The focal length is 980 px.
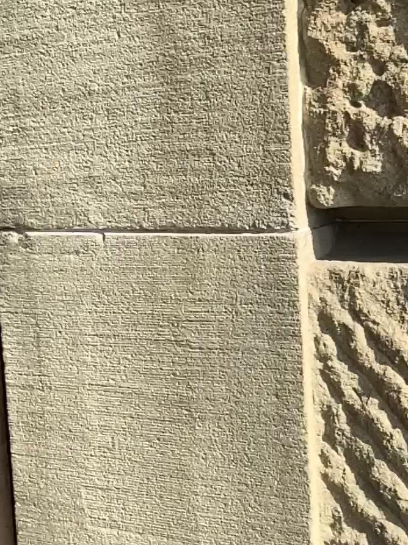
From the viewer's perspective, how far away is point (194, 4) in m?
1.11

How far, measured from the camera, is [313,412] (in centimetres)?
115

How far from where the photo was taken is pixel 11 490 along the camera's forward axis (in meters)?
1.37

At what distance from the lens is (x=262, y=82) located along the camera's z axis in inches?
42.9

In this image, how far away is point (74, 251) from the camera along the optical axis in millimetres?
1251

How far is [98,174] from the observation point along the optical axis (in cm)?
121

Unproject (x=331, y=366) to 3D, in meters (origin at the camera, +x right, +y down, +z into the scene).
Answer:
(0.15, 0.11, 1.13)

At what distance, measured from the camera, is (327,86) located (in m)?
1.08

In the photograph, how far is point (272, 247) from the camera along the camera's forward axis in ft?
3.69

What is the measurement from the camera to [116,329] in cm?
124

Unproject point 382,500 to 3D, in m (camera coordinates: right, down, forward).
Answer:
(0.20, 0.26, 1.13)

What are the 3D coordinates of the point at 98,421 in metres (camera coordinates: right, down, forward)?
(-0.14, 0.19, 1.28)
